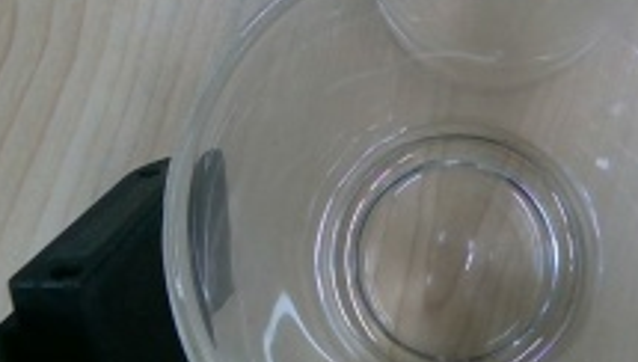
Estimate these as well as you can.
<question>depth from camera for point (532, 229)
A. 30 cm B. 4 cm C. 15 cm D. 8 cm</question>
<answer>C.</answer>
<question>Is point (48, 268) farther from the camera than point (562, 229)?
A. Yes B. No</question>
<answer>B.</answer>
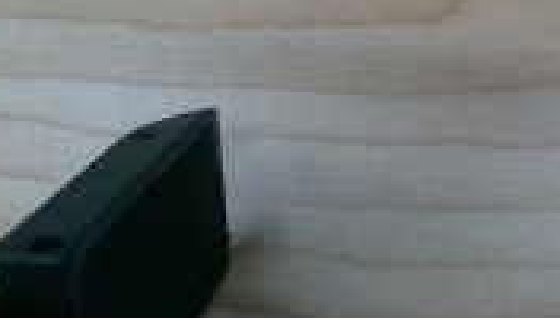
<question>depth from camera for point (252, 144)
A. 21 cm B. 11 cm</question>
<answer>B.</answer>
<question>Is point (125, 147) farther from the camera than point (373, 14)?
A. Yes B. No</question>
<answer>B.</answer>
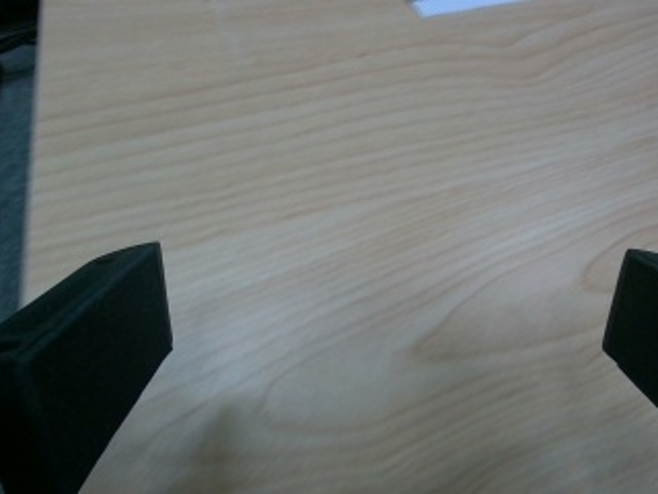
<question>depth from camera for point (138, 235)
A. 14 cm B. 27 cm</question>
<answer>A.</answer>
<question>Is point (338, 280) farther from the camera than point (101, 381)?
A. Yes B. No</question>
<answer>A.</answer>
